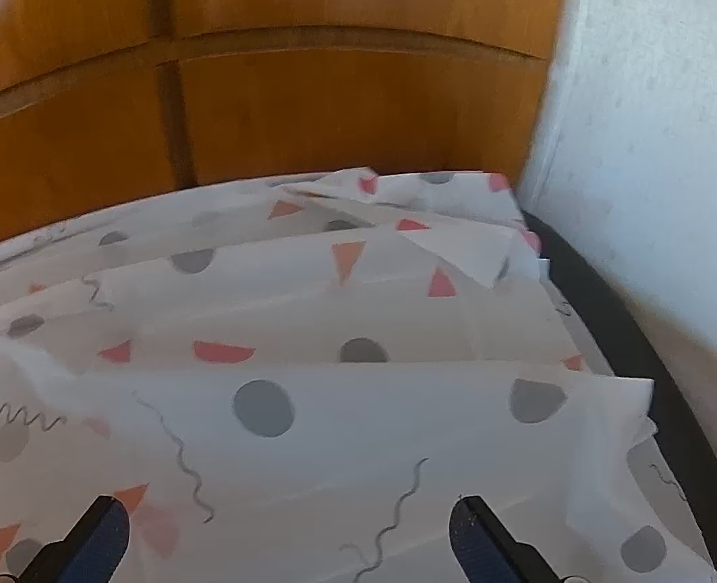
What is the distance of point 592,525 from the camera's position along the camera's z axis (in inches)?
6.75

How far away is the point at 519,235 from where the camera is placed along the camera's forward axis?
327 mm

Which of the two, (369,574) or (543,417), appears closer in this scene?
(369,574)

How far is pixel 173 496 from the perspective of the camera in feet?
0.583

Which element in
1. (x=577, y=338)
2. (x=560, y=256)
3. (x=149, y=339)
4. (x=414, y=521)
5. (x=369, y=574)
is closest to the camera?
(x=369, y=574)

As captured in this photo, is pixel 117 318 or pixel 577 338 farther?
pixel 577 338

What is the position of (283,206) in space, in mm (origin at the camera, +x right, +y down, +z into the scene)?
(-61, -74, 347)

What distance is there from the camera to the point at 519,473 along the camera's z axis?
19.1cm

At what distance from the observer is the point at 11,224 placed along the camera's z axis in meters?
0.288

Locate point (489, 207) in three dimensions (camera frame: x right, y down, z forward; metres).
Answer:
(0.106, -0.071, 0.322)

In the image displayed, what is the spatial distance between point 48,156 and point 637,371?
0.526 metres

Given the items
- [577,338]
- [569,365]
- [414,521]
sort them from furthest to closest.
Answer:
[577,338] → [569,365] → [414,521]

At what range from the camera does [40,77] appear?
0.757 ft

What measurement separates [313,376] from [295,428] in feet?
0.092

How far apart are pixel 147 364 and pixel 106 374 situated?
0.025m

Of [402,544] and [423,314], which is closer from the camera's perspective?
[402,544]

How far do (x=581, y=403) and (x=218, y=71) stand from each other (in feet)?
1.122

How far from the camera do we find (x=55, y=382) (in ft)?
0.673

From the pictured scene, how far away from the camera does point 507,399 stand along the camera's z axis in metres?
0.188

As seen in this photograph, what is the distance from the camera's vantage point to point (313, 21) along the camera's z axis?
297 millimetres

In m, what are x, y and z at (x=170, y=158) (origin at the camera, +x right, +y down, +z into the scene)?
(-0.158, -0.125, 0.330)

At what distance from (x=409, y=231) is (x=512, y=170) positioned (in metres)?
0.244

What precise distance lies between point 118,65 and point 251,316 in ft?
0.776
